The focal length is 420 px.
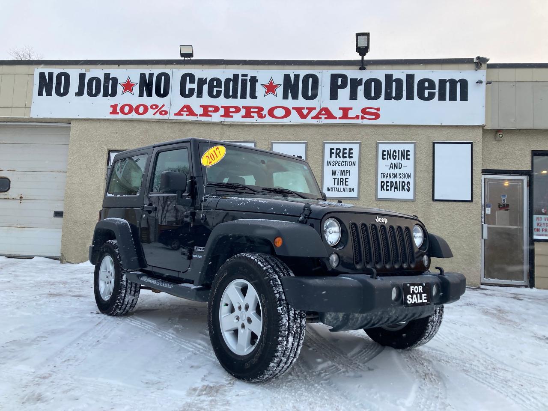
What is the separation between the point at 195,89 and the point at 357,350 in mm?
6962

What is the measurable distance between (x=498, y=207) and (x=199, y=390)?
7.79 meters

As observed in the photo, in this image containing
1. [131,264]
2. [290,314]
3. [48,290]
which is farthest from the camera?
[48,290]

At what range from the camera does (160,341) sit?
380 cm

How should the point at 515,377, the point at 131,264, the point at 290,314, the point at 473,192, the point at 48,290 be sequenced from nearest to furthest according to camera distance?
the point at 290,314, the point at 515,377, the point at 131,264, the point at 48,290, the point at 473,192

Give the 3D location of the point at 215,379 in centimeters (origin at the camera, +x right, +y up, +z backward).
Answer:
(-41, -122, -292)

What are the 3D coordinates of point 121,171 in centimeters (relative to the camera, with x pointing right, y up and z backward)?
(-188, 42, -514)

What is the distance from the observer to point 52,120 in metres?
9.52

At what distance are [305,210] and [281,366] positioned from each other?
3.40 feet

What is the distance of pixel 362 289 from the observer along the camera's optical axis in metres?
2.59

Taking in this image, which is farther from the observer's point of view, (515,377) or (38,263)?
(38,263)

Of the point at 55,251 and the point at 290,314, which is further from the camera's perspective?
the point at 55,251

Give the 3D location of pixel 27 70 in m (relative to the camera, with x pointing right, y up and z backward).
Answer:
(-5.59, 3.06, -9.47)

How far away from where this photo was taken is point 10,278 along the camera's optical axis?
23.4 ft

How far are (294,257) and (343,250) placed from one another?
391 mm

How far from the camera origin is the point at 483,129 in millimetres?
8609

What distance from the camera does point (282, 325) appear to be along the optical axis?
265cm

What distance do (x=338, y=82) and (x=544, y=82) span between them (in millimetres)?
4058

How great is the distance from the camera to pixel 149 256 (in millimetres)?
4273

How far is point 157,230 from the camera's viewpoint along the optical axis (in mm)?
4125

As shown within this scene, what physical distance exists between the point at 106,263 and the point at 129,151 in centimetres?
136

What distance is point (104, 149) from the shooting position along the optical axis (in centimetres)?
916

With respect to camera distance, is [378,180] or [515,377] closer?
[515,377]
